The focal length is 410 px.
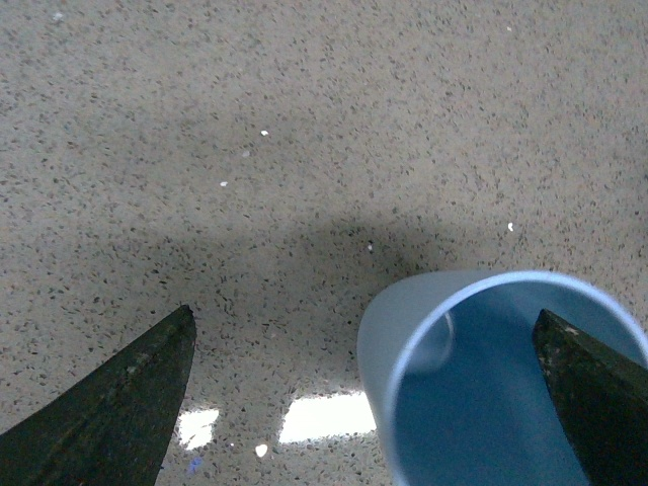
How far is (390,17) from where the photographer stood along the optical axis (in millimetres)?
239

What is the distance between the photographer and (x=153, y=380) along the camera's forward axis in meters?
0.080

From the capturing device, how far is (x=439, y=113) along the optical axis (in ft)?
0.769

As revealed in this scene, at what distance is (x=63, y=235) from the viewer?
0.193 m

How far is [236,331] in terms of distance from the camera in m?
0.199

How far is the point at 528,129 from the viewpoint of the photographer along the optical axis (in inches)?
9.55

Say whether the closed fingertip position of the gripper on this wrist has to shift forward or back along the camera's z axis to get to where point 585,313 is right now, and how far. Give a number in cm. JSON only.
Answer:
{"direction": "forward", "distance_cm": 2.2}

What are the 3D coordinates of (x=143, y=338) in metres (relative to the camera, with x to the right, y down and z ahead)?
(-0.039, 0.019, 0.086)

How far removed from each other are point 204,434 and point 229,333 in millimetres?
48

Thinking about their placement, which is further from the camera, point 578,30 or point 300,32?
point 578,30

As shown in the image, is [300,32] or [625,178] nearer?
[300,32]

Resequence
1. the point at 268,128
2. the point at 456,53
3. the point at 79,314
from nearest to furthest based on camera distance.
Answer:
the point at 79,314 < the point at 268,128 < the point at 456,53

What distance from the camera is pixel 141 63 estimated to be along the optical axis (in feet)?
0.693

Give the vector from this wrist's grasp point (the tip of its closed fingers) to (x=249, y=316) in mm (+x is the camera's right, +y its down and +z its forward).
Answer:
(-46, 12, 99)

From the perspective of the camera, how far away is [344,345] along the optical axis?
20.7 cm

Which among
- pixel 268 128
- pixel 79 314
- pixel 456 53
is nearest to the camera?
pixel 79 314

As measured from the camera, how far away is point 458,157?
0.232m

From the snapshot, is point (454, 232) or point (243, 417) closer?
point (243, 417)

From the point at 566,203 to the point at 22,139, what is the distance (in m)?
0.296

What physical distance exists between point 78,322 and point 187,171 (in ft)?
0.292

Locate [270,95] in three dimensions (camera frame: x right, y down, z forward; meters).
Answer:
(-0.029, -0.084, 0.220)

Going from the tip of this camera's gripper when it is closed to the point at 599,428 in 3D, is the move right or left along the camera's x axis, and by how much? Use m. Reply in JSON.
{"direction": "right", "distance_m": 0.046}

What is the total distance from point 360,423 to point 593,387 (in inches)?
5.60

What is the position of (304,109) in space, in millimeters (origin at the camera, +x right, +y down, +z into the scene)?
(-11, -77, 222)

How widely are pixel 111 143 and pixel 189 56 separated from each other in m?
0.063

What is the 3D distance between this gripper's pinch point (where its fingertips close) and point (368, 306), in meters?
0.108
